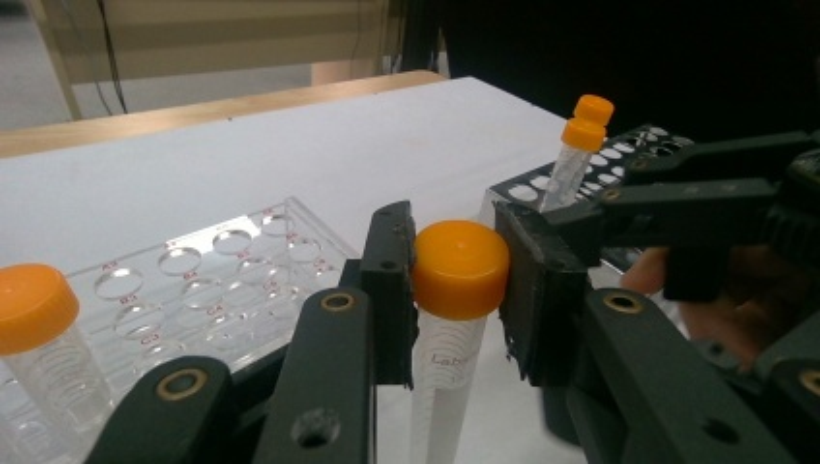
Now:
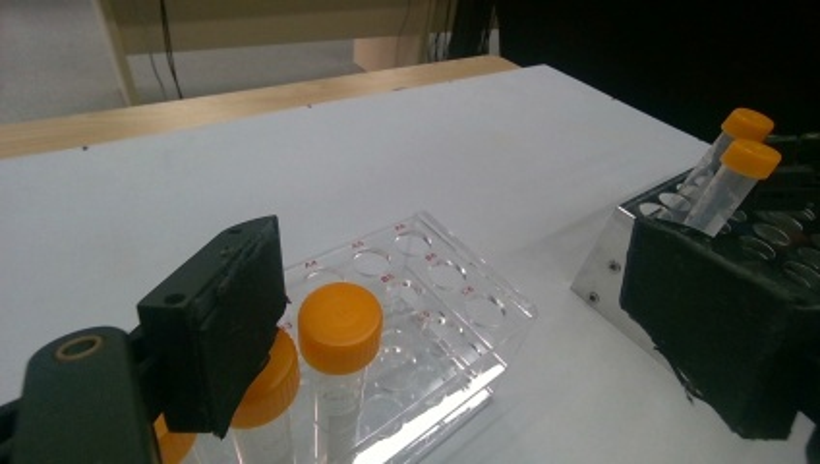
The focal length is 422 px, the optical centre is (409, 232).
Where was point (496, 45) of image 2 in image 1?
[445, 65]
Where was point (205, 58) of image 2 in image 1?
[160, 87]
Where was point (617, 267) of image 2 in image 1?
hidden
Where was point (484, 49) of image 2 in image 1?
[434, 68]
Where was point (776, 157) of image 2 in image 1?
[602, 132]
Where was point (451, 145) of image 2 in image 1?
[367, 150]
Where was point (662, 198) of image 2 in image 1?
[535, 181]
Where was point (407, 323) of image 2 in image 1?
[257, 293]
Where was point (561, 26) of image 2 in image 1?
[502, 44]
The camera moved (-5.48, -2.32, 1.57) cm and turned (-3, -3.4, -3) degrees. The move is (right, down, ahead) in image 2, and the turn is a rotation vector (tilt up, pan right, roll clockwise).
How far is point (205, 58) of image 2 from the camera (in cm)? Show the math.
Same point in image 1: (160, 87)
Lens distortion: small
Corrected for the turn = (160, 87) rotated by (3, 3.4, 3) degrees = (196, 55)
Parallax in x = 196 - 205 = -9 px, too small to triangulate
Depth ≈ 212.2 cm
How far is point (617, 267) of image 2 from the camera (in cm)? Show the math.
Same point in image 1: hidden, so can't triangulate
Depth ≈ 25.5 cm
